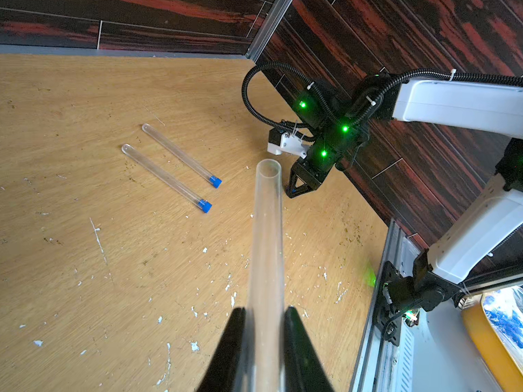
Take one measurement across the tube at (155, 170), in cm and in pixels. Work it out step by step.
Physical span ≈ 16.4 cm
Opposite edges: (122, 146), (209, 209)
Apparent span = sqrt((209 - 122)^2 + (209 - 146)^2) = 107 px
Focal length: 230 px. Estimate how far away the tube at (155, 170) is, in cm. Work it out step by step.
Depth = focal length * physical span / apparent span = 230 * 16.4 / 107 = 35.3 cm
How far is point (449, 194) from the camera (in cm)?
67.1
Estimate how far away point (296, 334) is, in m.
0.08
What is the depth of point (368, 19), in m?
0.62
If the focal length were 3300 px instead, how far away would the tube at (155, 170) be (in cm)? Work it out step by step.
Depth = focal length * physical span / apparent span = 3300 * 16.4 / 107 = 505.8 cm
